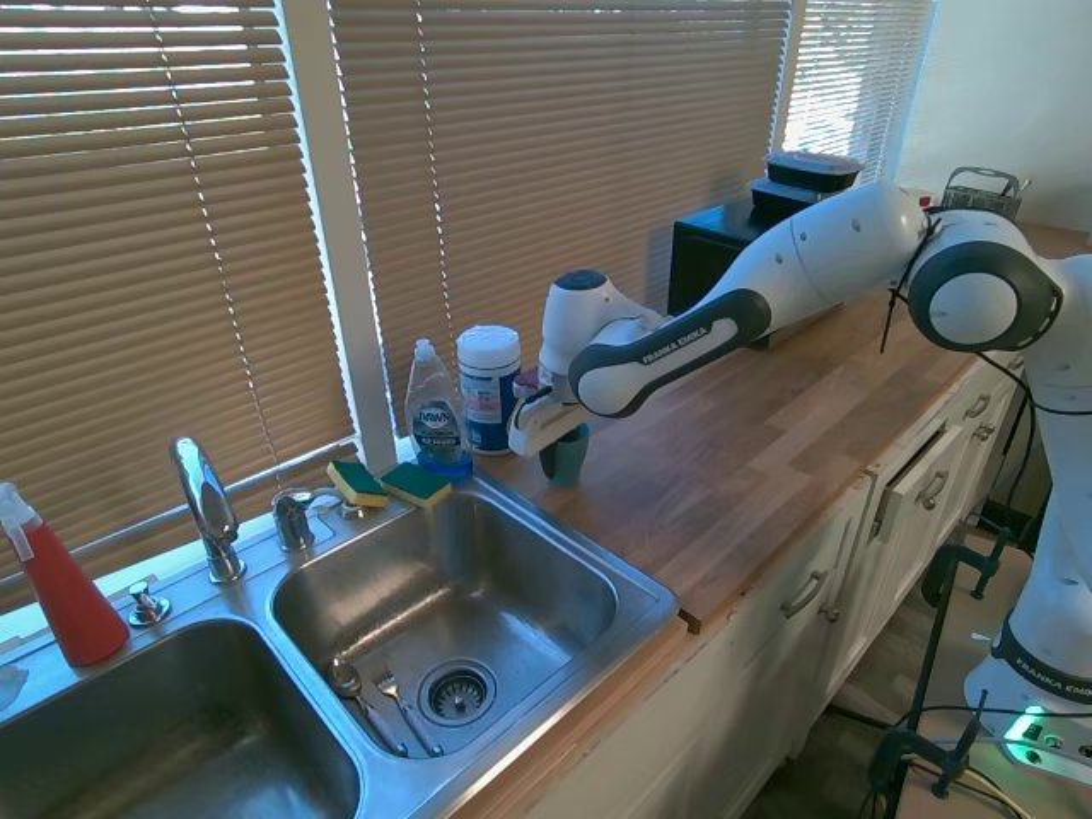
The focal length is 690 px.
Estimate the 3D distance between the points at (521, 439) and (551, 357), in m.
0.125
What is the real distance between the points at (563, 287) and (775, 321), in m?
0.273
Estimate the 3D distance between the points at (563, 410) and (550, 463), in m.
0.103
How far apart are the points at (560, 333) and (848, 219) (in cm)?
37.1
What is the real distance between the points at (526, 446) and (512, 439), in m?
0.024
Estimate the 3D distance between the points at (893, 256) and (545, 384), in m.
0.467
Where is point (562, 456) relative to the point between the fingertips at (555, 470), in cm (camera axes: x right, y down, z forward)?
1.1, -2.2, -0.4
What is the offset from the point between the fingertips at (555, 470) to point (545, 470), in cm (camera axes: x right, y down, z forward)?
-1.7, -0.2, -2.5
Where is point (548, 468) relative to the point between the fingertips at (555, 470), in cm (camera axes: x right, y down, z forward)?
-1.1, -0.6, -3.6
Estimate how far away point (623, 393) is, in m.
0.822
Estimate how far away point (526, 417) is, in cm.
95.8
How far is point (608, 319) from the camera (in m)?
0.903
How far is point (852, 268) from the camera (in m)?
0.705
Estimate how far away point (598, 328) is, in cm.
91.1
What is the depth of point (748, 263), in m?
0.755
